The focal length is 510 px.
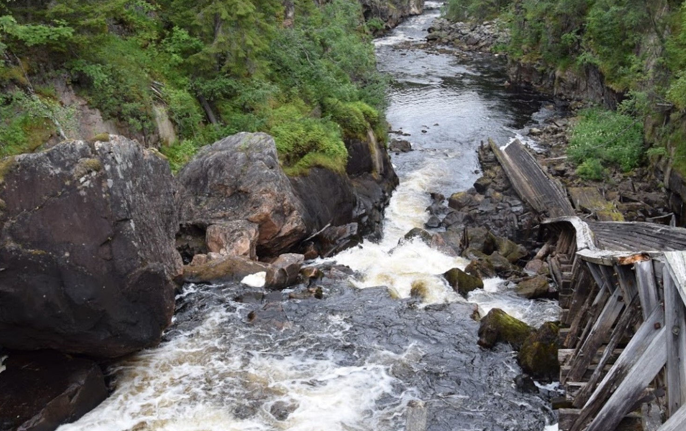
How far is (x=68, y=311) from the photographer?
9.39m

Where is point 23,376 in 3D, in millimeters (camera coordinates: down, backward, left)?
(2779, -9506, 5523)

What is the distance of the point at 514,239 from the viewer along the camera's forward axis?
18878 mm

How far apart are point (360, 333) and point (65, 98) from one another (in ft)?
35.2

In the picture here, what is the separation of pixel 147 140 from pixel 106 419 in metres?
9.84

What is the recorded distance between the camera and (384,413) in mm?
9518

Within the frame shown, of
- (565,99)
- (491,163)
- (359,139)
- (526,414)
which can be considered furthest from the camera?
(565,99)

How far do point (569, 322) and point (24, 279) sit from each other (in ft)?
34.9

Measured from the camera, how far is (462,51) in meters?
53.7

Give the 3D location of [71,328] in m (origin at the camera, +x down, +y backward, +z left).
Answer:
(1.97, -9.55, 4.78)

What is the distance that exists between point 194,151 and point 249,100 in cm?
311

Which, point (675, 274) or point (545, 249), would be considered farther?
point (545, 249)

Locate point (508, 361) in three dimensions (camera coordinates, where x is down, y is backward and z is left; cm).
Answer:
(315, -1098, -362)

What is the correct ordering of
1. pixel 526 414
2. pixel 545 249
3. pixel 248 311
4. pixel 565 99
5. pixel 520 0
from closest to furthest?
pixel 526 414
pixel 248 311
pixel 545 249
pixel 565 99
pixel 520 0

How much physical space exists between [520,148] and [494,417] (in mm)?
17662

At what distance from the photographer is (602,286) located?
342 inches

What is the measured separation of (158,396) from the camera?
971 centimetres

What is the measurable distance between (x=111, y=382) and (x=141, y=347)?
0.80 meters

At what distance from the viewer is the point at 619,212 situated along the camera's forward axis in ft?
60.0

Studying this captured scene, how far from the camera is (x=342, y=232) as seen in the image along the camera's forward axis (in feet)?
59.3

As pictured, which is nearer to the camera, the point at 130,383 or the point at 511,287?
the point at 130,383

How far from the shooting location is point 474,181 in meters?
24.3

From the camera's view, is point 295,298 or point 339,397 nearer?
point 339,397
